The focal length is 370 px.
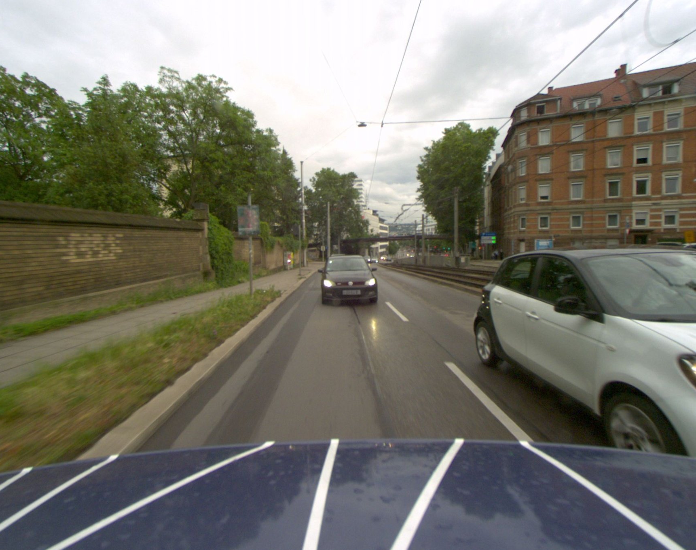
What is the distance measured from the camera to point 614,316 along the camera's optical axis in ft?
11.9

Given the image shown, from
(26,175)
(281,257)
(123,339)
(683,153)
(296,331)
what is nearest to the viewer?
(123,339)

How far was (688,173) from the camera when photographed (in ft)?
127

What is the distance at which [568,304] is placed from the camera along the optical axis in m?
4.05

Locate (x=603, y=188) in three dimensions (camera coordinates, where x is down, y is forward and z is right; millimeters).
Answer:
(-9763, 41758, 28422)

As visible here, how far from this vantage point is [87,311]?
7913 millimetres

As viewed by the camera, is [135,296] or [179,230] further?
[179,230]

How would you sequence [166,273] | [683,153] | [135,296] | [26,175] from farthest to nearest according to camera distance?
[683,153], [26,175], [166,273], [135,296]

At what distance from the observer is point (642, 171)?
40.1 m

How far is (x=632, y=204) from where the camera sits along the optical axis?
4066 cm

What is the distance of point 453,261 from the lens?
133 feet

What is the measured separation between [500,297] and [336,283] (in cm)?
652

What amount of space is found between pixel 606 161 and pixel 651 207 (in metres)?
6.62

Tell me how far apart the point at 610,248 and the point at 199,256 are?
45.2 meters

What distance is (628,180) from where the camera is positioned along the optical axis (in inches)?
1603

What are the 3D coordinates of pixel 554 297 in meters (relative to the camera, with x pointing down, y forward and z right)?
(0.28, 4.93, 2.67)

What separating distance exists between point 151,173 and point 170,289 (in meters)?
17.9

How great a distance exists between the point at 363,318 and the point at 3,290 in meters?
7.03

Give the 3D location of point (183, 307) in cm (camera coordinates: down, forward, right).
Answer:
(89, 1008, -457)

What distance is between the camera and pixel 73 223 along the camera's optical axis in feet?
24.5

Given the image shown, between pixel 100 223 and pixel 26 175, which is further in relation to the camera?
pixel 26 175

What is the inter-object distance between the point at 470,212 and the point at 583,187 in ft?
58.5
